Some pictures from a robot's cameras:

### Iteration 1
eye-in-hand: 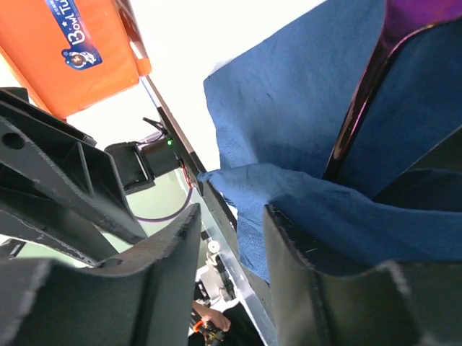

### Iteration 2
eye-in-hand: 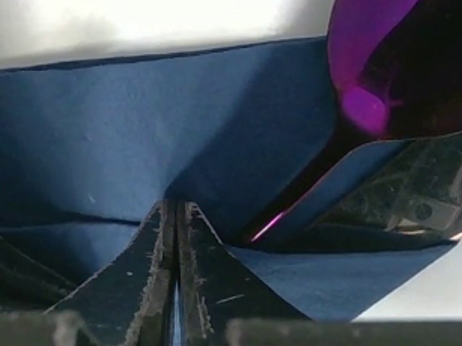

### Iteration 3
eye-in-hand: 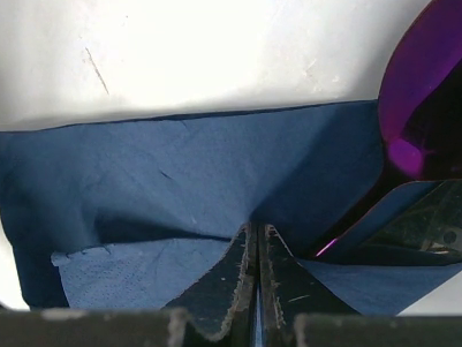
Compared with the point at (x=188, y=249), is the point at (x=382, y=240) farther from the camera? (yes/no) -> no
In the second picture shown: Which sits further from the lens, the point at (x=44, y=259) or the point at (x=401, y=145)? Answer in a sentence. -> Of the point at (x=401, y=145) and the point at (x=44, y=259), the one with the larger depth is the point at (x=44, y=259).
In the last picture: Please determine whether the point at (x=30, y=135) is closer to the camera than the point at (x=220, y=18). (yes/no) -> no
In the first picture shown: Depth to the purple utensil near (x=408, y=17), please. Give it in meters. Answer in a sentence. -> In camera coordinates, the purple utensil near (x=408, y=17) has a depth of 0.056 m.
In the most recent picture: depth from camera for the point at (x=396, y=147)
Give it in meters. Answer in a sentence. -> Along the camera's viewing axis, the point at (x=396, y=147) is 0.115 m out.
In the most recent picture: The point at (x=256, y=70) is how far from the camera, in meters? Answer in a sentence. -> The point at (x=256, y=70) lies at roughly 0.129 m from the camera.
